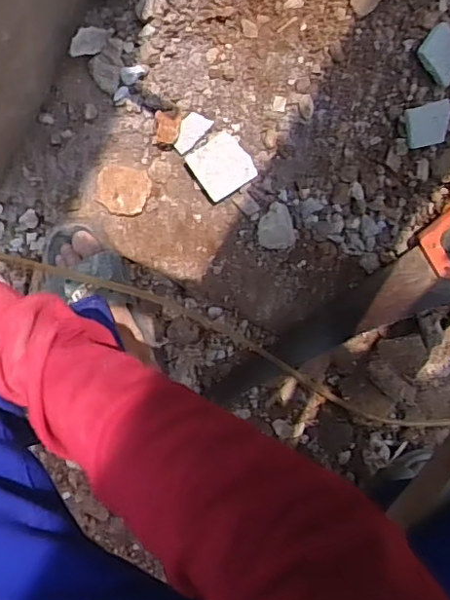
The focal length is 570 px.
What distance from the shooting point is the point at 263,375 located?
0.841 m

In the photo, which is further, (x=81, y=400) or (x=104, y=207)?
(x=104, y=207)

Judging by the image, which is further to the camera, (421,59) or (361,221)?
(361,221)

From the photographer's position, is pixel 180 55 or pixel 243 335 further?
pixel 243 335

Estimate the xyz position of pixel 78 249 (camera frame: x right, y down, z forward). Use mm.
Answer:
(-196, -68, 772)

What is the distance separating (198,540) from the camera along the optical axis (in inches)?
12.41

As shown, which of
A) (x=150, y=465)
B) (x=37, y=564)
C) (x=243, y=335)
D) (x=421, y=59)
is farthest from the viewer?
(x=243, y=335)

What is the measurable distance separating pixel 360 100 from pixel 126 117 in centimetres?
30.4

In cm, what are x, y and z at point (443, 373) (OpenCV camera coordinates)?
(32.1, 10.7, 84.0)

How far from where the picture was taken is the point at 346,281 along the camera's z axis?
81.4 cm

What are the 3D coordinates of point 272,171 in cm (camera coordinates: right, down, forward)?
(6.3, -17.2, 76.0)

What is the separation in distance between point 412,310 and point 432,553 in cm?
36.1

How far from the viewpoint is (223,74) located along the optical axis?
0.727 metres

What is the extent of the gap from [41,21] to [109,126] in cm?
16.7

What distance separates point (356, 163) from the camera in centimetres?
74.8

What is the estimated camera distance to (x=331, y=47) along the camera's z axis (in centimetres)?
68.8

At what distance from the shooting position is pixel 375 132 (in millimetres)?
726

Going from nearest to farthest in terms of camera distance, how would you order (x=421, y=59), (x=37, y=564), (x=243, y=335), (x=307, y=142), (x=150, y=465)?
1. (x=150, y=465)
2. (x=37, y=564)
3. (x=421, y=59)
4. (x=307, y=142)
5. (x=243, y=335)

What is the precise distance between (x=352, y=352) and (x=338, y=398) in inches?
2.77

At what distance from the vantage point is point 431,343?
31.86 inches

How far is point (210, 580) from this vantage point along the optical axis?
0.314 metres

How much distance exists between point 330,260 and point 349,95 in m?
0.222

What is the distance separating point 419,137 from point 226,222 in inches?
10.84
